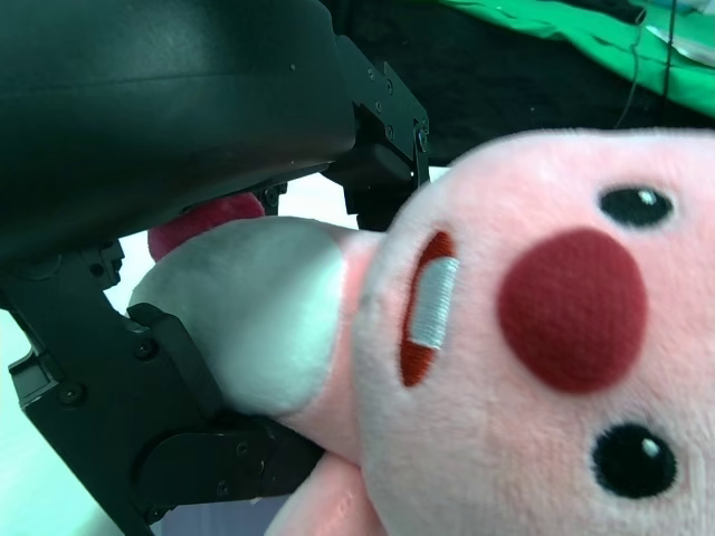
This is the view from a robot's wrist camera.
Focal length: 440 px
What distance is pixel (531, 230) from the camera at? 2.7 in.
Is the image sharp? It is slightly soft and grainy, but the main subject is still clear.
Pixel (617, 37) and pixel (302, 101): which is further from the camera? Pixel (617, 37).
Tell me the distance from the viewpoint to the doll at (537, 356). 2.5 in.
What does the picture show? A black robotic gripper is holding a pink plush toy with a round red nose above a white surface, with green fabric in the background.
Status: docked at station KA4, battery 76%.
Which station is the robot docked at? The robot is docked at station KA4.
